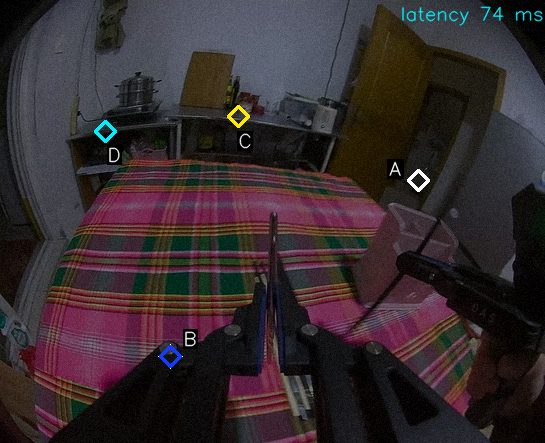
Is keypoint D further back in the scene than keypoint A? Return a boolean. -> False
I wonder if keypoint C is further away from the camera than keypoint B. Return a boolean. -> True
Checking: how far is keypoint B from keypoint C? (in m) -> 1.315 m
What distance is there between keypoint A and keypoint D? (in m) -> 4.430 m
